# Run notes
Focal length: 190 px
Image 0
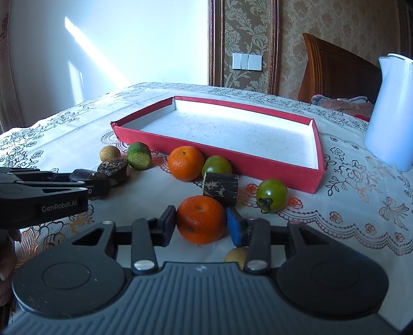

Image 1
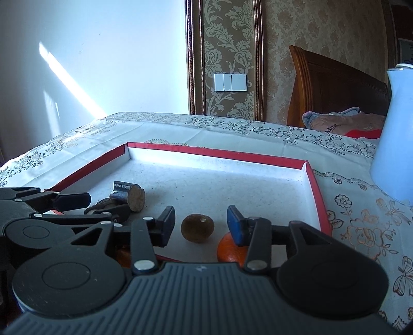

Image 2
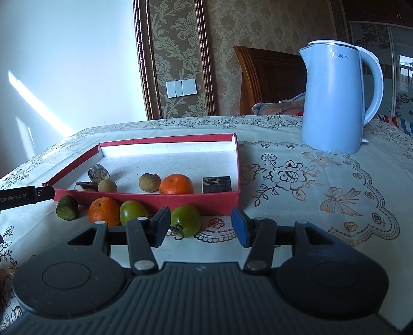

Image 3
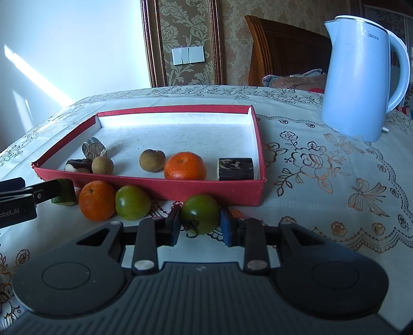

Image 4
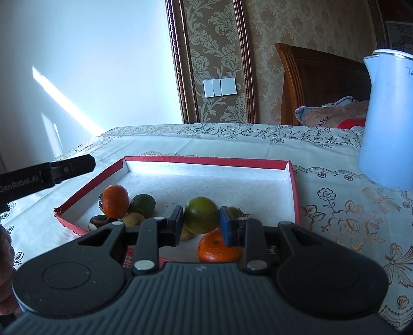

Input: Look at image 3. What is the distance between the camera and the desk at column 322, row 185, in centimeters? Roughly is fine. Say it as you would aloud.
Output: nineteen centimetres
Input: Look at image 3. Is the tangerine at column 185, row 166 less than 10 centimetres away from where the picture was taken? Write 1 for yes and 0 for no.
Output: 0
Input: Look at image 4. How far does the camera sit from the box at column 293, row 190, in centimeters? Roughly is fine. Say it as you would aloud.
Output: twenty-two centimetres
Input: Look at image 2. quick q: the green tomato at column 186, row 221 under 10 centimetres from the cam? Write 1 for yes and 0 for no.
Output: 0
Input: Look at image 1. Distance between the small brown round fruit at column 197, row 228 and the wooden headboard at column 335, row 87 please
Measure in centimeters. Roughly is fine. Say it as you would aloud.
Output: one hundred thirty-nine centimetres
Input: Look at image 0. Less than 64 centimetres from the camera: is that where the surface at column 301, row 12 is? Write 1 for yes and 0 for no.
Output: 0
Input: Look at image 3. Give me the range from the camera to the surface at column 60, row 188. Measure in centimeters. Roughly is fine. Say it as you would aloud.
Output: seventeen centimetres
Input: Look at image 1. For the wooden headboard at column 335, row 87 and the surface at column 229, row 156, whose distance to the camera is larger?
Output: the wooden headboard at column 335, row 87
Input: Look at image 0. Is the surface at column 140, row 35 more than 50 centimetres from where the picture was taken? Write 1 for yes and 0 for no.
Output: 1
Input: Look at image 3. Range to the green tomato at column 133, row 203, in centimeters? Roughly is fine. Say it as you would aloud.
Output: sixteen centimetres
